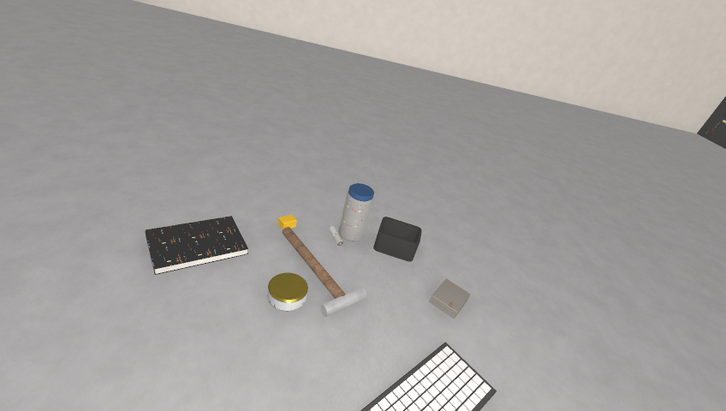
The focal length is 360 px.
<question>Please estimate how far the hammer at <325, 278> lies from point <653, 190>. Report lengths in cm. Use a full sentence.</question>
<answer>The hammer at <325, 278> and point <653, 190> are 188.8 cm apart.</answer>
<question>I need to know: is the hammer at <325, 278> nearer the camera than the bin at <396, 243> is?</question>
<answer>yes</answer>
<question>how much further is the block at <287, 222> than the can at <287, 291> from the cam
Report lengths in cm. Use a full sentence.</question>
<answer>The range offset of the block at <287, 222> beyond the can at <287, 291> is 20.6 cm.</answer>
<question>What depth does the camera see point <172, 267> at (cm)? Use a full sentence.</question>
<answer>From the viewpoint of this photo, point <172, 267> is 79.1 cm away.</answer>
